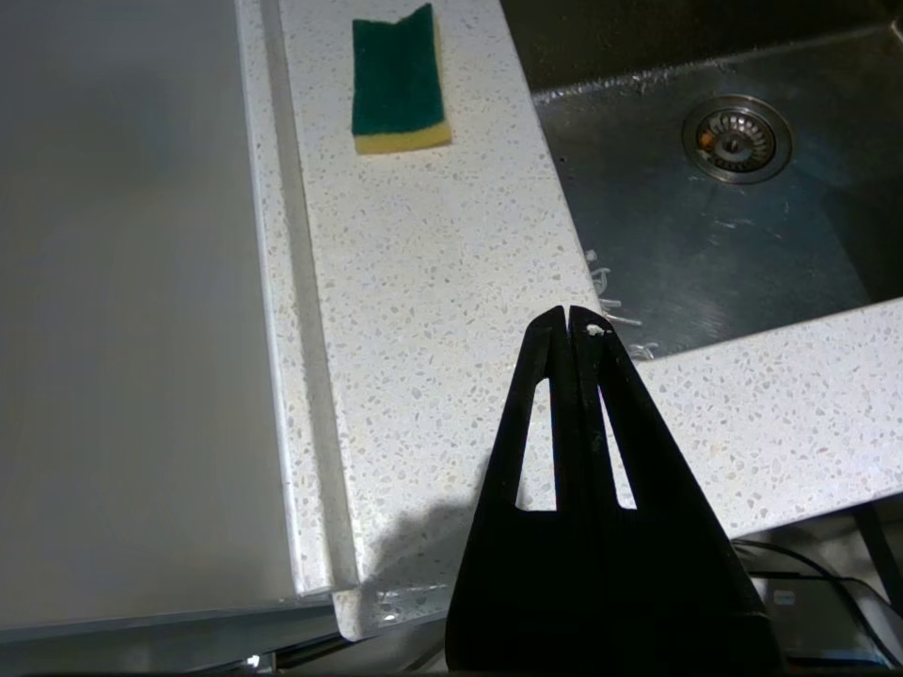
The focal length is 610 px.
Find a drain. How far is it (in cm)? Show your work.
Location: (733, 130)
Edge pixels: (683, 139), (790, 139)
Size in the image = 790 − 683 = 107 px
Physical size ≈ 11.7 cm
Depth = focal length × physical size / size in the image = 610 × 11.7 / 107 = 66.7 cm
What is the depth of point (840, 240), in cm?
61.8
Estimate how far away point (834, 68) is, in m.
0.702
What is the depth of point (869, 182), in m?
0.642
